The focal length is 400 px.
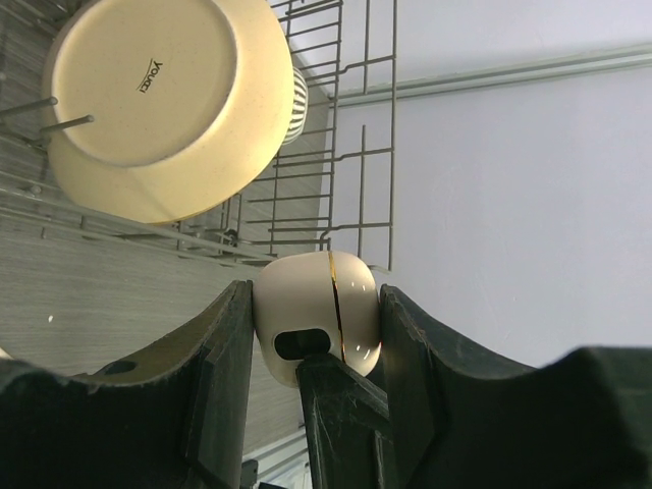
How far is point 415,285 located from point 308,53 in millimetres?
500

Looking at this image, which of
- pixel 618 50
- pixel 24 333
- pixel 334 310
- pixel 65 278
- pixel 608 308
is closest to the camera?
pixel 334 310

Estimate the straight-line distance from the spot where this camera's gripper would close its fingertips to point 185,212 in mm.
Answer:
156

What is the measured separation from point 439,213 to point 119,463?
79.4 centimetres

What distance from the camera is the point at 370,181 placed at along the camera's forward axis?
864 mm

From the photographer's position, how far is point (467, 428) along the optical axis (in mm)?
57

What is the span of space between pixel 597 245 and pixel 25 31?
32.28 inches

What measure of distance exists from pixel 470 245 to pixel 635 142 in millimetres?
333

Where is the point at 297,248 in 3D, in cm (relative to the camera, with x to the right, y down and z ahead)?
(-5.5, 0.2, 76.5)

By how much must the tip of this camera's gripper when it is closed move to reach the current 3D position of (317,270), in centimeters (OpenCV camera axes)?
(0.0, -1.0, -1.4)

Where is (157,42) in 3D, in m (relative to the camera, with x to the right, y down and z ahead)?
(-0.115, -0.138, 0.268)

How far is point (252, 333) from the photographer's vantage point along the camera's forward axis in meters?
0.13

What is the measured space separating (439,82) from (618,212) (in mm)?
422

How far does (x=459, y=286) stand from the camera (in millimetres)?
754

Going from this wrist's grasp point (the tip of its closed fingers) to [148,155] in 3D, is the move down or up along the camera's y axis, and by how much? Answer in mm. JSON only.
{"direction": "up", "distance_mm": 77}

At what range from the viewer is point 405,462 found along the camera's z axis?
0.293 feet

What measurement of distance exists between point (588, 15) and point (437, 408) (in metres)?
0.82

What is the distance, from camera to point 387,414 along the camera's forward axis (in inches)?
5.08

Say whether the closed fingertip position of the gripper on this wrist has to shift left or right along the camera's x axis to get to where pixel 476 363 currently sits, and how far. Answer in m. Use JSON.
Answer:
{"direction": "right", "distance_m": 0.032}

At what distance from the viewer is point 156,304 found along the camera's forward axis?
1.471 feet

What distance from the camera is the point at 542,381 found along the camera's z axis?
1.57 inches

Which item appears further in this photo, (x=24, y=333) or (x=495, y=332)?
(x=495, y=332)

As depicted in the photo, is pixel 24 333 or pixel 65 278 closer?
pixel 24 333

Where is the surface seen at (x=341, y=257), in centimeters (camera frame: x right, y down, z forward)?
(0.5, 0.4, 13.9)

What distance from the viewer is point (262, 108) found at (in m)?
0.26

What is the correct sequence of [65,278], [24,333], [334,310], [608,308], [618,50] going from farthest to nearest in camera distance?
[618,50], [608,308], [65,278], [24,333], [334,310]

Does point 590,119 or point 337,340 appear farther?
point 590,119
